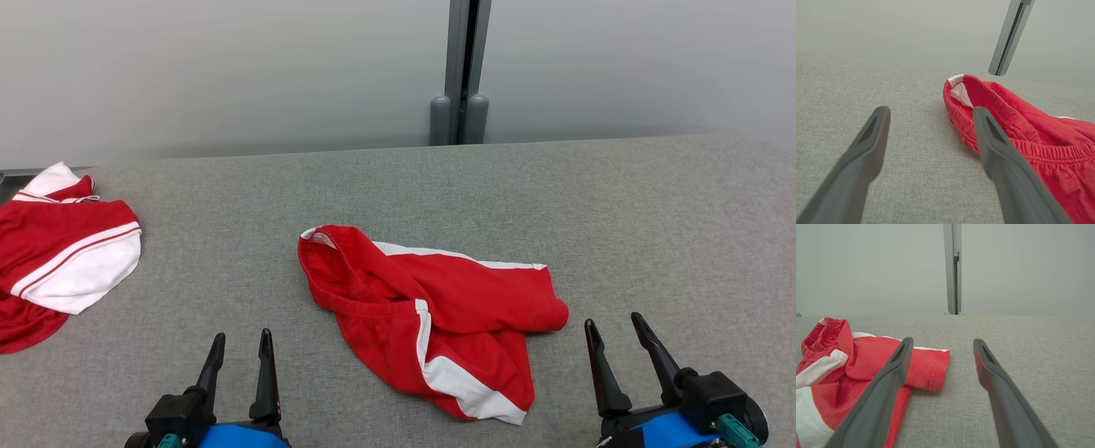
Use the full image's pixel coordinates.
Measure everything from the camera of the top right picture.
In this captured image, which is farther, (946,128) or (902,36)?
(902,36)

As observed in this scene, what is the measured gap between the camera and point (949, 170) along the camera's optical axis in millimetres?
218

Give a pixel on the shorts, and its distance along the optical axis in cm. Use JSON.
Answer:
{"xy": [1079, 167], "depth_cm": 18.9}

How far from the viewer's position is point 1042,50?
0.72 metres

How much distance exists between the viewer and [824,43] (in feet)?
2.21

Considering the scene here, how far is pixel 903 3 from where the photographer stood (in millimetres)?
614

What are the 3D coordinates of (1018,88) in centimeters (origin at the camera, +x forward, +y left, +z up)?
(39.1, -12.8, 4.2)

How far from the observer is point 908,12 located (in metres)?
0.63

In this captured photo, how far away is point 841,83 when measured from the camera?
0.31m

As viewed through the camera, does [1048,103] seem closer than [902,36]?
Yes

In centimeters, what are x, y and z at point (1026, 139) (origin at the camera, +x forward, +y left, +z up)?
(20.9, -7.4, -2.5)

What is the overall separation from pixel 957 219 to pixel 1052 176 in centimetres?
8.7

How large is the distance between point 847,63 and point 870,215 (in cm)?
27.6

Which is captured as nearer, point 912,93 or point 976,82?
point 976,82

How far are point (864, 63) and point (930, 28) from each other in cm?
34.4

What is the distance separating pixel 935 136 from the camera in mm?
250

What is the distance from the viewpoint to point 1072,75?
78.0cm

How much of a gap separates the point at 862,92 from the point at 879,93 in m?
0.02
